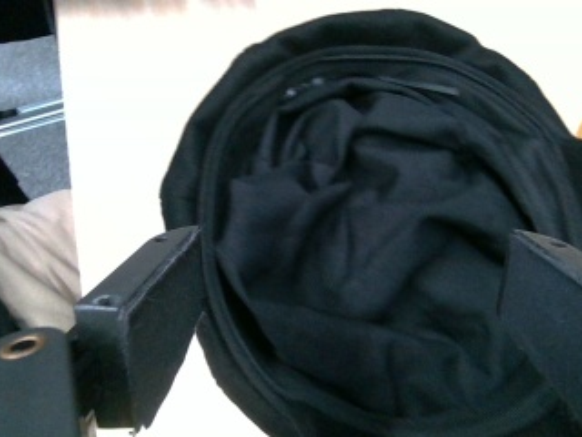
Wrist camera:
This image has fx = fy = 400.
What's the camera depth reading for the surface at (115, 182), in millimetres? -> 258 millimetres
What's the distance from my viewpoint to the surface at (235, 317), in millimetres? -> 169 millimetres
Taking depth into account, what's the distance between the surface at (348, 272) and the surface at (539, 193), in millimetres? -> 102 millimetres
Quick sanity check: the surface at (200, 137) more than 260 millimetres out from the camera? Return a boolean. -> False
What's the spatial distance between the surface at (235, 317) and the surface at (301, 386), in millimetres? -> 39 millimetres
